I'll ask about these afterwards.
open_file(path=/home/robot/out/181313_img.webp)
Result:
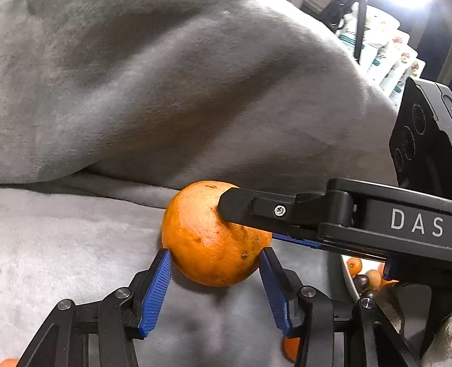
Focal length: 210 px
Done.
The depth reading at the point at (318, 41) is 5 in.
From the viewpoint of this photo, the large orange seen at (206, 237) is 4 in away.
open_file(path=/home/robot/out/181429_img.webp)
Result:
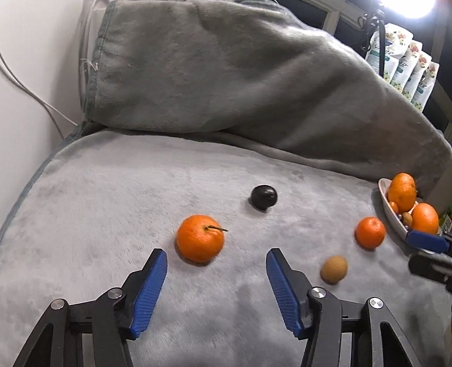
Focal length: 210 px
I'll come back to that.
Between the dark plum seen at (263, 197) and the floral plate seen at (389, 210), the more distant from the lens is the floral plate.
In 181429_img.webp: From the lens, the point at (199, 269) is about 6 in away.
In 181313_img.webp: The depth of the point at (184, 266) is 5 in.
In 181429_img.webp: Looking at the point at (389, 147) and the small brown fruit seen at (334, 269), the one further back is the point at (389, 147).
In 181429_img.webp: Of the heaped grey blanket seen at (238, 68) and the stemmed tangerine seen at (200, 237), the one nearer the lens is the stemmed tangerine.
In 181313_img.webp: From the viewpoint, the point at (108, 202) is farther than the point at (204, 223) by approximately 2 in.
